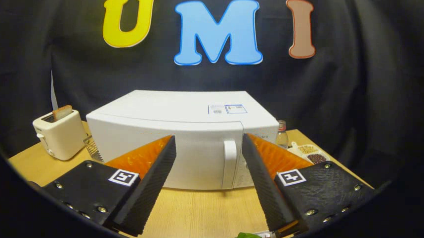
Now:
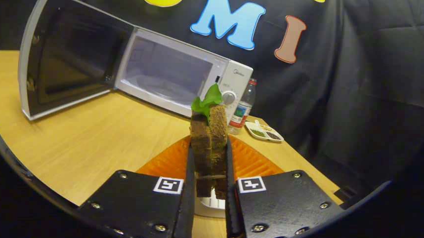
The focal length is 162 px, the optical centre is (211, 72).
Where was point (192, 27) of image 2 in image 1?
[176, 60]
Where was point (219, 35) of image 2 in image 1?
[213, 58]
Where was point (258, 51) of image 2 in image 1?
[269, 59]
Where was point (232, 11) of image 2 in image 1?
[217, 20]
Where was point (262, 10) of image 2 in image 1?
[255, 4]
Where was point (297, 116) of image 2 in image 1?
[335, 113]
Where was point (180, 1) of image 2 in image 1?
[149, 31]
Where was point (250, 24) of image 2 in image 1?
[247, 29]
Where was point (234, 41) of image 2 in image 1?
[235, 58]
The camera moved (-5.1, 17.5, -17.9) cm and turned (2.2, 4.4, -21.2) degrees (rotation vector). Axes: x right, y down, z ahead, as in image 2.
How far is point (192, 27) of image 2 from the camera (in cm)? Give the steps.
Match in image 1: (176, 60)
Lens distortion: too large to triangulate
Estimated depth: about 79.5 cm
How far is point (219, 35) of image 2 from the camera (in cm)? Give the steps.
Match in image 1: (213, 58)
Lens distortion: too large to triangulate
Estimated depth: about 79.6 cm
